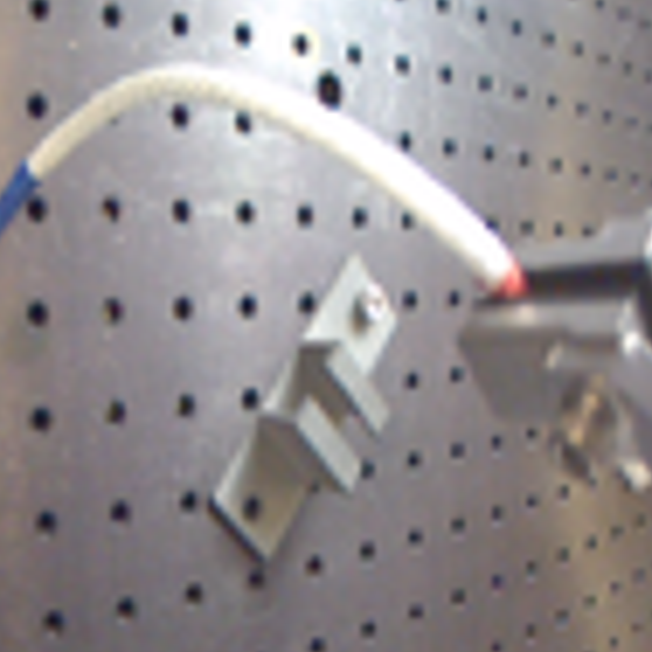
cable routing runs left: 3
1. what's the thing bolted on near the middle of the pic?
It's a light grey bent bracket or clip with two prongs sticking out.
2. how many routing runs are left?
3 runs
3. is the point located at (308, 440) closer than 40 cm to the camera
Yes
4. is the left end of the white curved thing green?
No, its left end is blue.
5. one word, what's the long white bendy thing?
Cable
